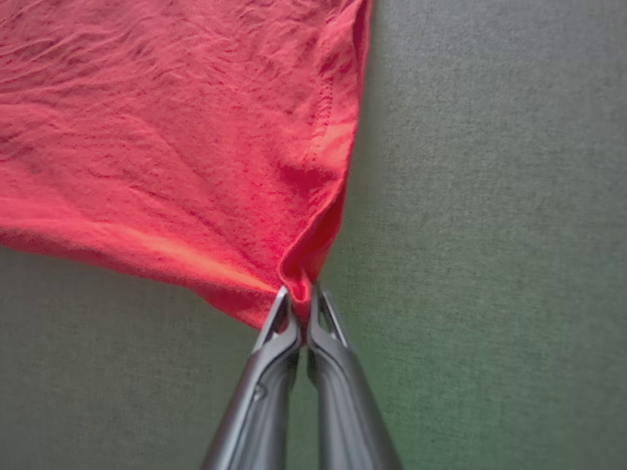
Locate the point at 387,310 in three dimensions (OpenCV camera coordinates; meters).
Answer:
(0.029, 0.030, 0.130)

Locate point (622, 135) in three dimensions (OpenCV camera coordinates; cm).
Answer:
(12.1, -3.9, 13.1)

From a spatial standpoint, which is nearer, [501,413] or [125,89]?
[501,413]

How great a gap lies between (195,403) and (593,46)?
0.229m

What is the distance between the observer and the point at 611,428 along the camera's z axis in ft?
0.380

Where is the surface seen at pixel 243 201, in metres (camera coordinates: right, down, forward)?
(-0.028, -0.013, 0.130)

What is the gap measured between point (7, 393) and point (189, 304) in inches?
4.55

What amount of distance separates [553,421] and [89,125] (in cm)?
22.9

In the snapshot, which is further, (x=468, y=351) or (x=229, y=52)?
(x=229, y=52)

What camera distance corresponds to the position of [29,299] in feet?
0.504

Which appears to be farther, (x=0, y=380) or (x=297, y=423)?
(x=0, y=380)

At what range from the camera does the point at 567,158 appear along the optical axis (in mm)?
131

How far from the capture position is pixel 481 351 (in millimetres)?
124

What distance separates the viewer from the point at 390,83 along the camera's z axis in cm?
14.7

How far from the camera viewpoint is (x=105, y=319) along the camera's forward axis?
0.147 m

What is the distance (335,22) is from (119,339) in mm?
171

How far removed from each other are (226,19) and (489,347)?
0.183 m

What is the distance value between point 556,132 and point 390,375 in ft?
0.383

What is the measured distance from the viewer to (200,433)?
138 millimetres

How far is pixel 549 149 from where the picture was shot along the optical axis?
0.133m

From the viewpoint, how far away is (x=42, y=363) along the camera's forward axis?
0.496 ft
